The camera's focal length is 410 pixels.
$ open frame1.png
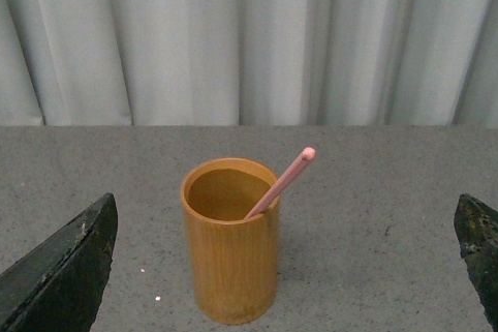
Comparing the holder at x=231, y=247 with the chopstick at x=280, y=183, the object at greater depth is the holder.
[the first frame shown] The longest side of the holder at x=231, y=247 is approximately 149 millimeters.
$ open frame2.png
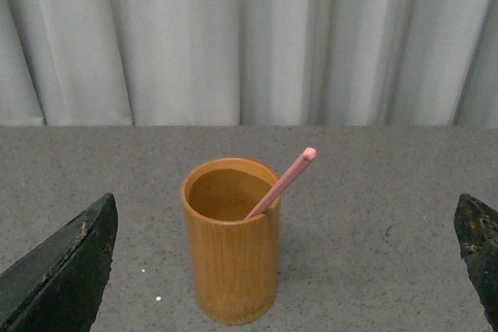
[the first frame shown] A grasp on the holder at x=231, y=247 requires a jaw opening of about 75 millimeters.
